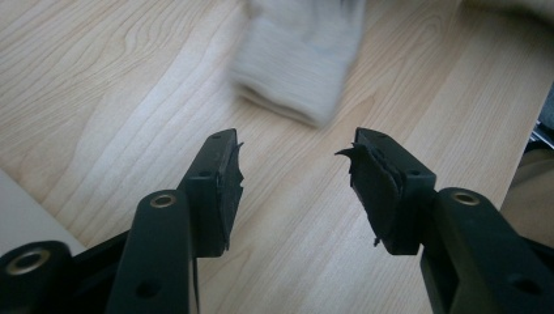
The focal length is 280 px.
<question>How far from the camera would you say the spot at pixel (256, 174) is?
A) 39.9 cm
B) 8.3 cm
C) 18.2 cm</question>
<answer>C)</answer>
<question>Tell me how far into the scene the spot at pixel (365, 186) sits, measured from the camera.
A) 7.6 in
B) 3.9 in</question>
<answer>B)</answer>
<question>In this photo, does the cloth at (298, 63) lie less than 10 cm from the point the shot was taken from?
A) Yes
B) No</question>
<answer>B)</answer>
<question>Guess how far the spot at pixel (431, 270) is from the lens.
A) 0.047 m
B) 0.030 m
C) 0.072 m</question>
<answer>C)</answer>
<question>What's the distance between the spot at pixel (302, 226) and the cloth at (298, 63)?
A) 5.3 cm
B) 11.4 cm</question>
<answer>B)</answer>
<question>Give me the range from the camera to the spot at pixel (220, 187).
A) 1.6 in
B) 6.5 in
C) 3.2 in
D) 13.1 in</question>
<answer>C)</answer>
